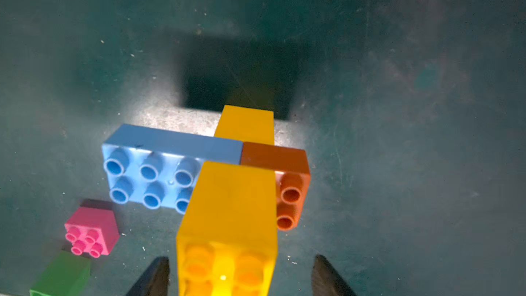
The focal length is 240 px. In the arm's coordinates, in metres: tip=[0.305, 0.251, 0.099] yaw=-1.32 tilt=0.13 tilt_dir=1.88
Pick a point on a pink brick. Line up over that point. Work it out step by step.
Pink brick: pixel (90, 227)
Spot straight below the gripper: (232, 273)
Gap right in the image ≈ -0.128 m
Gap up in the image ≈ -0.067 m, after correcting for the viewing angle (in raw pixels, the point is above the landing spot)
Image right, in the arm's axes = (cos(yaw), sin(yaw)) = (cos(-1.32), sin(-1.32)) = (0.248, -0.969)
Image up, in the arm's axes = (-sin(yaw), cos(yaw)) = (0.969, 0.248)
Move = gap right * image right + gap up * image up = -0.128 * (0.248, -0.969) + (-0.067) * (0.969, 0.248) = (-0.097, 0.107) m
Target = tip + move = (0.305, 0.251) + (-0.097, 0.107) = (0.208, 0.358) m
Length of the move = sqrt((-0.097)^2 + 0.107^2) = 0.144 m
Already lined up (within 0.02 m)? 0.144 >= 0.02, so no
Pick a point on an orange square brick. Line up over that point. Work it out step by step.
Orange square brick: pixel (284, 160)
Spot straight below the gripper: (232, 273)
Gap right in the image ≈ 0.019 m
Gap up in the image ≈ 0.029 m
Image right, in the arm's axes = (cos(yaw), sin(yaw)) = (cos(-1.32), sin(-1.32)) = (0.248, -0.969)
Image up, in the arm's axes = (-sin(yaw), cos(yaw)) = (0.969, 0.248)
Move = gap right * image right + gap up * image up = 0.019 * (0.248, -0.969) + 0.029 * (0.969, 0.248) = (0.033, -0.011) m
Target = tip + move = (0.305, 0.251) + (0.033, -0.011) = (0.338, 0.240) m
Length of the move = sqrt(0.033^2 + (-0.011)^2) = 0.035 m
Already lined up (within 0.02 m)? 0.035 >= 0.02, so no
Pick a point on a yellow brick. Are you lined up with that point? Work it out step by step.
Yellow brick: pixel (226, 236)
Spot straight below the gripper: (232, 273)
Gap right in the image ≈ -0.002 m
Gap up in the image ≈ 0.026 m
Image right, in the arm's axes = (cos(yaw), sin(yaw)) = (cos(-1.32), sin(-1.32)) = (0.248, -0.969)
Image up, in the arm's axes = (-sin(yaw), cos(yaw)) = (0.969, 0.248)
Move = gap right * image right + gap up * image up = -0.002 * (0.248, -0.969) + 0.026 * (0.969, 0.248) = (0.025, 0.008) m
Target = tip + move = (0.305, 0.251) + (0.025, 0.008) = (0.330, 0.259) m
Length of the move = sqrt(0.025^2 + 0.008^2) = 0.026 m
Lined up (within 0.02 m)? 0.026 >= 0.02, so no
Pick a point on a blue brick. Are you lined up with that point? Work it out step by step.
Blue brick: pixel (153, 160)
Spot straight below the gripper: (232, 273)
Gap right in the image ≈ -0.039 m
Gap up in the image ≈ 0.030 m
Image right, in the arm's axes = (cos(yaw), sin(yaw)) = (cos(-1.32), sin(-1.32)) = (0.248, -0.969)
Image up, in the arm's axes = (-sin(yaw), cos(yaw)) = (0.969, 0.248)
Move = gap right * image right + gap up * image up = -0.039 * (0.248, -0.969) + 0.030 * (0.969, 0.248) = (0.019, 0.045) m
Target = tip + move = (0.305, 0.251) + (0.019, 0.045) = (0.324, 0.296) m
Length of the move = sqrt(0.019^2 + 0.045^2) = 0.049 m
Lined up (within 0.02 m)? 0.049 >= 0.02, so no
